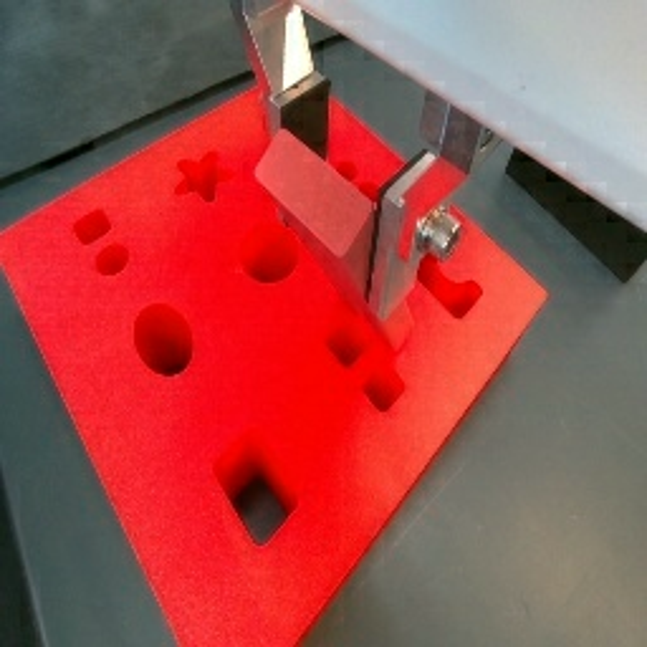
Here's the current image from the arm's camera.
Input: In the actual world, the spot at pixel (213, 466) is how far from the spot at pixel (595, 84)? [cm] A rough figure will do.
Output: 16cm
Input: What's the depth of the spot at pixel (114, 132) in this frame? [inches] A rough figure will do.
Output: 14in
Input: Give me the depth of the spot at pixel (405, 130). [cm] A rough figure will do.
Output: 37cm
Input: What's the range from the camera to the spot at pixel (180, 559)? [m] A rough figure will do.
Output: 0.16m
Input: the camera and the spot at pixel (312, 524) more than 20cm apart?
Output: No
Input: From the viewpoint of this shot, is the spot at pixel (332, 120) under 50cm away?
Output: Yes
